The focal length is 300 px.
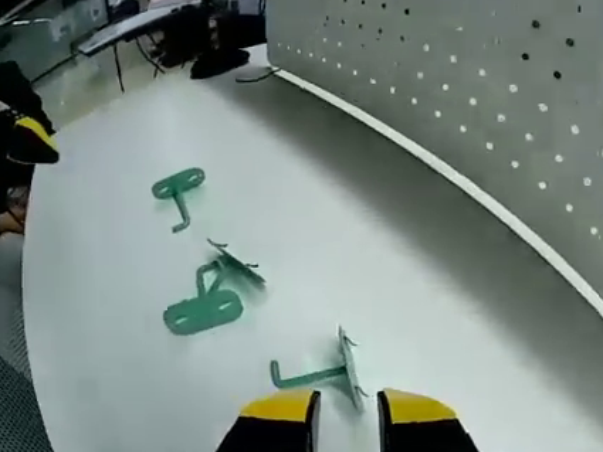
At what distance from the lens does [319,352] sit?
5.79 inches

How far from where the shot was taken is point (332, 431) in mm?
119

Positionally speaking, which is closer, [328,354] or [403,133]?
[328,354]

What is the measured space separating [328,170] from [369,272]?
101 mm

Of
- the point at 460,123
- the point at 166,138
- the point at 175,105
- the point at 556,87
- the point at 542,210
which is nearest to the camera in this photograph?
the point at 556,87

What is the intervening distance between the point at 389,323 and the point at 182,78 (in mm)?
481

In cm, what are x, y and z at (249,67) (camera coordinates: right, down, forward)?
(-9.1, -25.6, 43.2)

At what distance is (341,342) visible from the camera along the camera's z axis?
5.46 inches

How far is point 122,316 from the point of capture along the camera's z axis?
0.163 m

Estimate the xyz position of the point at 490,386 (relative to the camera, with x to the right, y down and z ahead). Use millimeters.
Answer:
(102, 88, 124)

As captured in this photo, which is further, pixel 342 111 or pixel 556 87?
pixel 342 111

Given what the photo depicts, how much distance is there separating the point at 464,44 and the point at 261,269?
212 mm

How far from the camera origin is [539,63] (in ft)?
0.403

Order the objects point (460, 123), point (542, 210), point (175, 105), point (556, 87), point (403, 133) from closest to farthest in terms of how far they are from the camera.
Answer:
point (556, 87), point (542, 210), point (460, 123), point (403, 133), point (175, 105)

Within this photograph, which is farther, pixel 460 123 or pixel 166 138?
pixel 166 138

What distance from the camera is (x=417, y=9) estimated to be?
0.178 meters

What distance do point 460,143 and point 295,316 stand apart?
183 millimetres

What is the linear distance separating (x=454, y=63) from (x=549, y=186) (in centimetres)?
11.5

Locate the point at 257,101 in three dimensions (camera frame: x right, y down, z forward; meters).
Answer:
(-0.056, -0.151, 0.340)

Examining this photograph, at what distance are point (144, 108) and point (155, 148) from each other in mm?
138

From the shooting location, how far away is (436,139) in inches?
9.11

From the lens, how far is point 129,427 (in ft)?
0.385

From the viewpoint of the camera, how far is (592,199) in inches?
5.01
